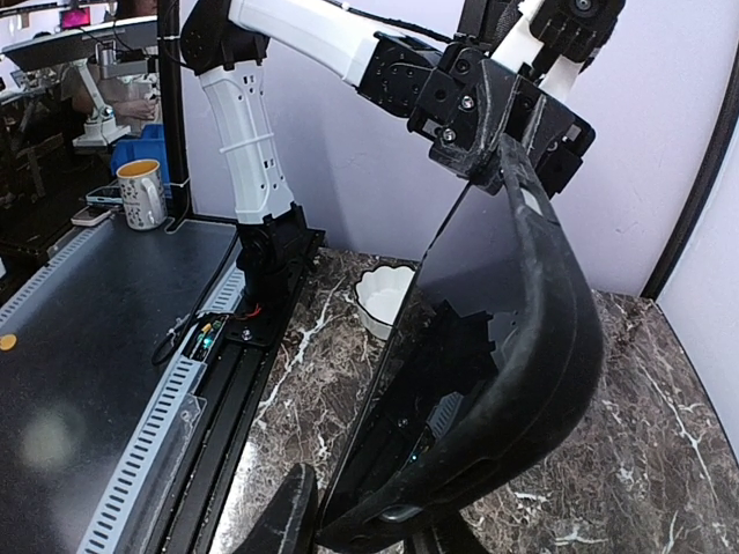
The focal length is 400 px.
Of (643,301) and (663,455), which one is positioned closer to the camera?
(663,455)

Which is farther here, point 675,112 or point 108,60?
point 108,60

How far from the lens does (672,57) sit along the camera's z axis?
472 mm

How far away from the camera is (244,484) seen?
1.146ft

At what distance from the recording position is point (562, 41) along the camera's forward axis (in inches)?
6.84

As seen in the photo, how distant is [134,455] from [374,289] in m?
0.396

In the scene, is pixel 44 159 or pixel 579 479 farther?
pixel 44 159

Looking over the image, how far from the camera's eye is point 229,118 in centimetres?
40.6

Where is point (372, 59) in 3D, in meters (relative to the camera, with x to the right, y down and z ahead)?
(0.004, -0.174, 0.286)

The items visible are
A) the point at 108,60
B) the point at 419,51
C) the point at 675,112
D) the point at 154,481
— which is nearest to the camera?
the point at 419,51

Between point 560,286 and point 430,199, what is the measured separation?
25.97 inches

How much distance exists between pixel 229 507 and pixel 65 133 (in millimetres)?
4041

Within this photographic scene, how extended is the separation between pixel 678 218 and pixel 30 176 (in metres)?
4.096

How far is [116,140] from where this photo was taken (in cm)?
101.7

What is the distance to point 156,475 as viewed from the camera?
33.4cm

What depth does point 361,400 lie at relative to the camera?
0.454 metres

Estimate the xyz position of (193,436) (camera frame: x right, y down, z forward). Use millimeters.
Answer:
(-192, 175, 381)

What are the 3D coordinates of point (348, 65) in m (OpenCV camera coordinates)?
(-0.017, -0.177, 0.300)

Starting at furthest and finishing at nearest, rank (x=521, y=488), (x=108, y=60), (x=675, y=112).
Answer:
(x=108, y=60) > (x=675, y=112) > (x=521, y=488)

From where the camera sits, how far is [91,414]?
0.369 m

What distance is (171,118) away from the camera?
0.615 meters

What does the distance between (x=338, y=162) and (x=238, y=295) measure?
284 millimetres

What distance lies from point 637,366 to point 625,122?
0.415 m
